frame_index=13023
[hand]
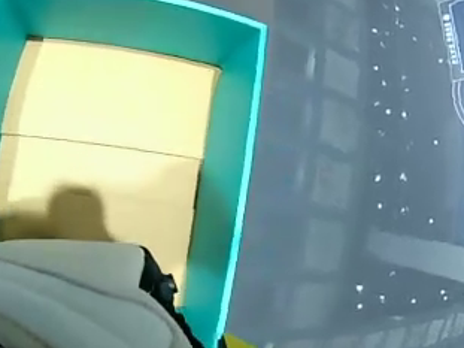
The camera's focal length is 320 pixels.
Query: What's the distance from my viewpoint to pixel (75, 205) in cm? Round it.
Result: 37 cm.
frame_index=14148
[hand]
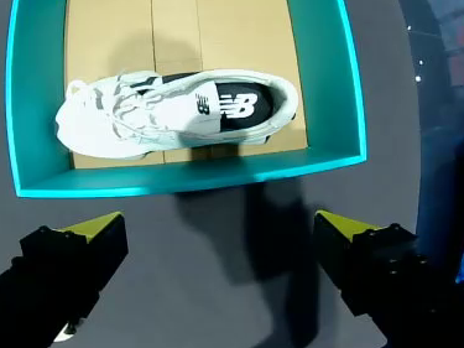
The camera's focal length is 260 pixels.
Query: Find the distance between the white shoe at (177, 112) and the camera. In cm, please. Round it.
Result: 26 cm.
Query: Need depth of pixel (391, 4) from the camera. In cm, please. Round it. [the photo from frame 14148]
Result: 38 cm.
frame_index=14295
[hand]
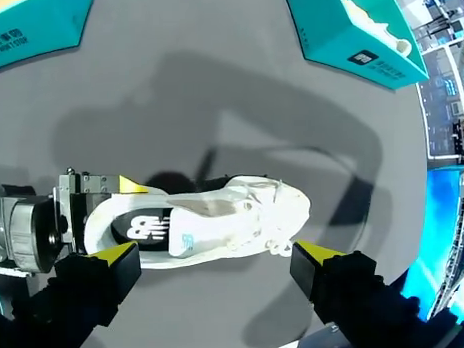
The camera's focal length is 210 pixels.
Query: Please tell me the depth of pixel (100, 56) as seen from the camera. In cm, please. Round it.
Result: 24 cm.
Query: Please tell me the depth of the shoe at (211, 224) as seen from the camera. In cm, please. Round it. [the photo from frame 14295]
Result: 20 cm.
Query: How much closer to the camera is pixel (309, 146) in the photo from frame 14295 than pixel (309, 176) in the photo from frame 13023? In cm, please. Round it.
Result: 16 cm.
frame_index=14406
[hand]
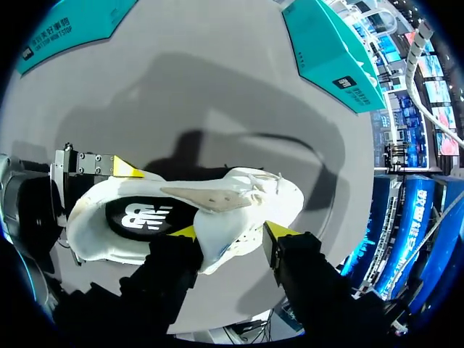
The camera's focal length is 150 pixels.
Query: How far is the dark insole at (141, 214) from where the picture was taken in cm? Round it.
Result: 14 cm.
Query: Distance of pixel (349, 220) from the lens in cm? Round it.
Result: 41 cm.
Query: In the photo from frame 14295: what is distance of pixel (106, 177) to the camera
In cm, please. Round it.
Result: 21 cm.
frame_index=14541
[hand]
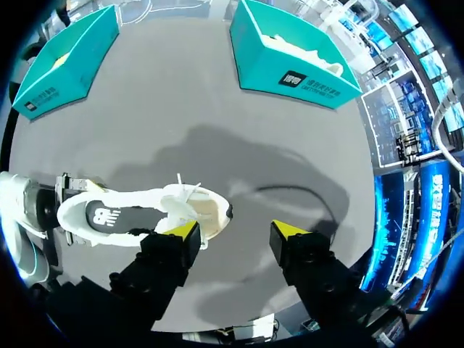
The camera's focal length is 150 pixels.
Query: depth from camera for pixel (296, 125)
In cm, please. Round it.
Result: 37 cm.
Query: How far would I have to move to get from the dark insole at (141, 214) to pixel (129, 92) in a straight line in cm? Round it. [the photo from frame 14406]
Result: 17 cm.
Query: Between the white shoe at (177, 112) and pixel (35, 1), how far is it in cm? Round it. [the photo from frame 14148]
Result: 24 cm.
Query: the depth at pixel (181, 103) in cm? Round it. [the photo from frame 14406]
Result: 19 cm.
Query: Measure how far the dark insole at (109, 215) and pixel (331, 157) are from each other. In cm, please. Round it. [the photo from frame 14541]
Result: 56 cm.
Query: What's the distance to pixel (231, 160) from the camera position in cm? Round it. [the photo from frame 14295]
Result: 31 cm.
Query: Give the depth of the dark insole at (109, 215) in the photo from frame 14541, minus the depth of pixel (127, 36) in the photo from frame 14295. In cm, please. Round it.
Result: -7 cm.
